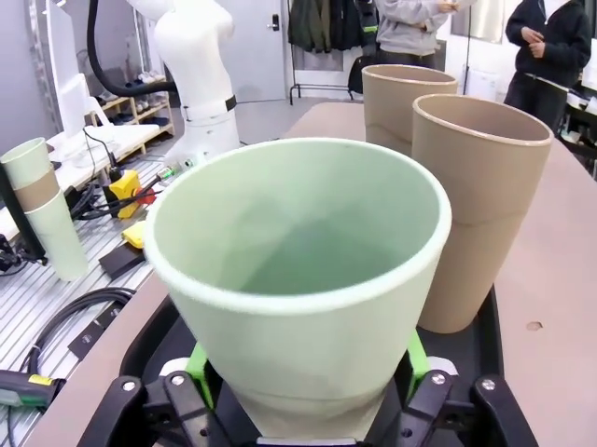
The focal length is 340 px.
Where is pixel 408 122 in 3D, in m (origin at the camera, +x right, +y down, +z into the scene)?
(0.084, -0.088, 0.248)

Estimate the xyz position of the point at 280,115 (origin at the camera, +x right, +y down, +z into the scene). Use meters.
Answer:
(-0.220, -1.273, 3.487)

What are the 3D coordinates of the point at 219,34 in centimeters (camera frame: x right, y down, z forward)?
(-15.3, -37.8, 55.1)

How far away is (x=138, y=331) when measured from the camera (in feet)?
0.818

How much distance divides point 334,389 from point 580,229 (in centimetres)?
43.5

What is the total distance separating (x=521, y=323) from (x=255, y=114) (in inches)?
147.41

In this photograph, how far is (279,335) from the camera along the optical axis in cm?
6.5

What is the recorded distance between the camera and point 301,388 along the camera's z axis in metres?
0.082

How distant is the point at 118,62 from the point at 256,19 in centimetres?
167.3

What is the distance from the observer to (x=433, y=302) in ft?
0.724

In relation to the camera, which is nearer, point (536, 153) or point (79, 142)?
point (536, 153)

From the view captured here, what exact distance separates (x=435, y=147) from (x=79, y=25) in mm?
4084

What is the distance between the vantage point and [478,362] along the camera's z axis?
210 millimetres

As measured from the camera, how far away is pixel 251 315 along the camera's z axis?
0.061 m

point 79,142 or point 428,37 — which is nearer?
point 79,142

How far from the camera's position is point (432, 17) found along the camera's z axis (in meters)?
1.446

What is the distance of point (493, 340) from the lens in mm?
212

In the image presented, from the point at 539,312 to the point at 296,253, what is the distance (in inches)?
9.74

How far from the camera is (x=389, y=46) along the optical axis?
171.9 centimetres

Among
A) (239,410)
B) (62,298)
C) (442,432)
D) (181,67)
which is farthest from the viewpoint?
(181,67)

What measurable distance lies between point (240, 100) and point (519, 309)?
14.510 feet

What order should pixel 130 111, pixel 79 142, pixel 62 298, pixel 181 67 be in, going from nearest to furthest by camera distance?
pixel 62 298 → pixel 181 67 → pixel 79 142 → pixel 130 111

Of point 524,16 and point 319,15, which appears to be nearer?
point 524,16
